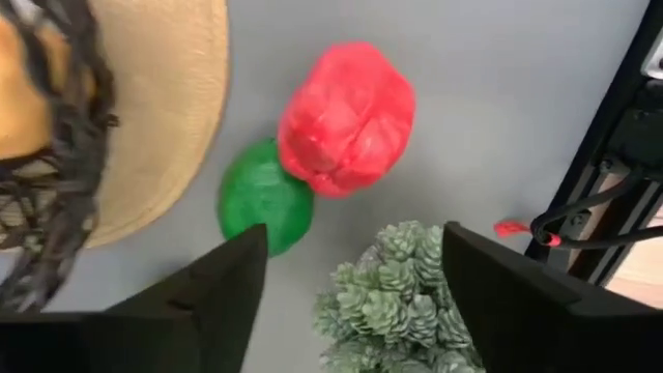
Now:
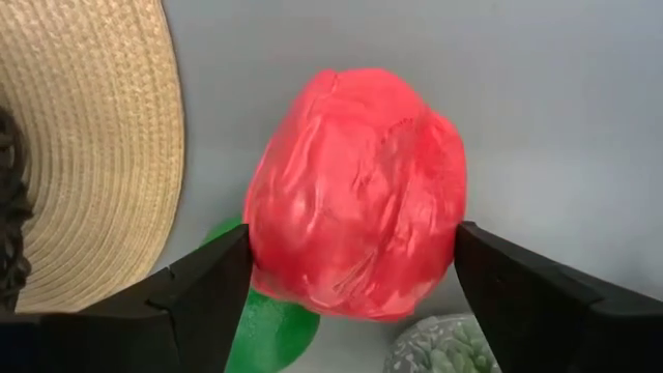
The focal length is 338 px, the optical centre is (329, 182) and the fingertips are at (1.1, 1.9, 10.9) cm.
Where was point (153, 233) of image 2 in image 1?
[195, 158]
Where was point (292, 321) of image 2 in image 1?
[298, 205]
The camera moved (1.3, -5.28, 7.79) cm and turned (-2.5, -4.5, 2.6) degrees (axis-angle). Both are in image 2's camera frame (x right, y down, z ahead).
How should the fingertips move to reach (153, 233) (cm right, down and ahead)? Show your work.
Match in image 1: (195, 158)
Lens distortion: small
With the camera's turn undone = (195, 158) rotated by (2.5, 4.5, -2.6) degrees = (223, 149)
Disparity in y = 149 - 233 = -84 px
Pixels from centre = 149 - 182 = -33 px
Depth = (focal length * move down - pixels from centre * move ahead) / disparity = (338 * (-5.28) - (-33) * 7.79) / (-84) = (-1784.64 - (-257.07)) / (-84) = -1527.57 / (-84) = 18.2 cm
Right of the camera = (x - centre x) * depth / focal length = (153 - 329) * 18.2 / 338 = -9.5 cm
Down from the camera = (y - centre y) * depth / focal length = (233 - 182) * 18.2 / 338 = 2.7 cm
Offset = (right, down, depth) - fingertips = (-9.5, 2.7, 18.2) - (1.1, 1.9, 10.9) = (-10.6, 0.8, 7.3) cm
Between the fingers? no
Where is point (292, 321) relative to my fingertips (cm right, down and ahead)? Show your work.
Match in image 1: (298, 205)
Lens distortion: small
With the camera's turn undone = (298, 205) rotated by (2.5, 4.5, -2.6) degrees = (325, 191)
Disparity in y = 191 - 321 = -130 px
Pixels from centre = 191 - 182 = 9 px
Depth = (focal length * move down - pixels from centre * move ahead) / disparity = (338 * (-5.28) - 9 * 7.79) / (-130) = (-1784.64 - 70.11) / (-130) = -1854.75 / (-130) = 14.3 cm
Right of the camera = (x - centre x) * depth / focal length = (292 - 329) * 14.3 / 338 = -1.6 cm
Down from the camera = (y - centre y) * depth / focal length = (321 - 182) * 14.3 / 338 = 5.9 cm
Offset = (right, down, depth) - fingertips = (-1.6, 5.9, 14.3) - (1.1, 1.9, 10.9) = (-2.7, 4.0, 3.4) cm
Between the fingers? no
